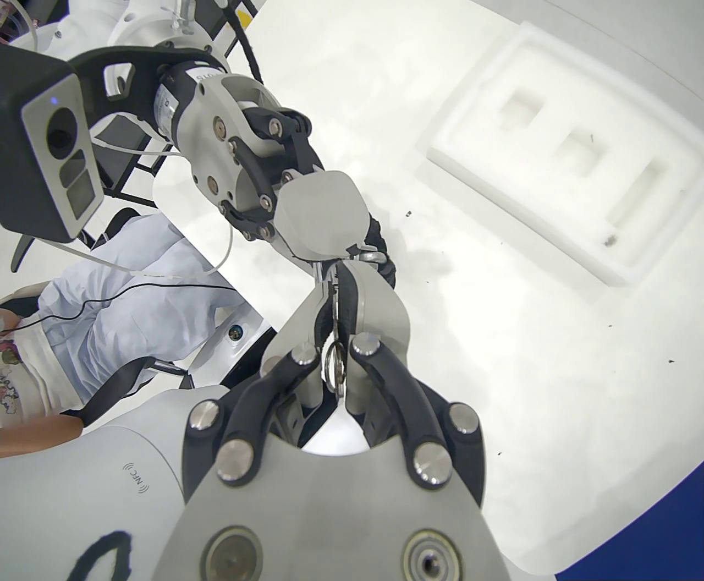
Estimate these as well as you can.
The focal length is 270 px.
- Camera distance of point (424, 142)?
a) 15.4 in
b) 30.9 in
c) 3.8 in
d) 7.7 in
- a
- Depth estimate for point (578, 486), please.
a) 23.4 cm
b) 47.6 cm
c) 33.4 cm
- c
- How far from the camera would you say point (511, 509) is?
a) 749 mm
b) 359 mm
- b
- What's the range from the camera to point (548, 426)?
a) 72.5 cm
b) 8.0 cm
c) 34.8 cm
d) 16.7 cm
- c
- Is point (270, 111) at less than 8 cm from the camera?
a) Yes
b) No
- b
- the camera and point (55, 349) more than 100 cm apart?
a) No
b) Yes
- a
